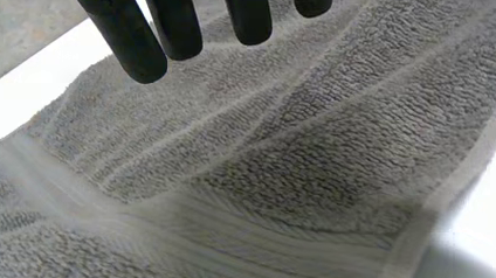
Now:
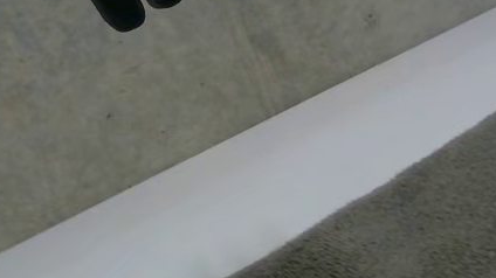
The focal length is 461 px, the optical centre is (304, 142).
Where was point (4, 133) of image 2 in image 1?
out of view
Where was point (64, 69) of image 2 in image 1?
out of view
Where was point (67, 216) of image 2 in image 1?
out of view
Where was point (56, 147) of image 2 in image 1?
out of view
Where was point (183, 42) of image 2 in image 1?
out of view
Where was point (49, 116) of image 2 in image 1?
out of view
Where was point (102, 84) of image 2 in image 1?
out of view
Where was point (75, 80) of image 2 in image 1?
out of view
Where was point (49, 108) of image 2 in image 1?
out of view
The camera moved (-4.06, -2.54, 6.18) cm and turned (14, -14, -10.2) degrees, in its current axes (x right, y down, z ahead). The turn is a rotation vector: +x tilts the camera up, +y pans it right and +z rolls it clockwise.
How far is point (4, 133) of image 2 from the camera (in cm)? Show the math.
Match in image 1: out of view, so can't triangulate
Depth by eye ≈ 55.5 cm
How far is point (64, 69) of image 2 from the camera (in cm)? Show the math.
Match in image 1: out of view, so can't triangulate
Depth by eye ≈ 57.1 cm
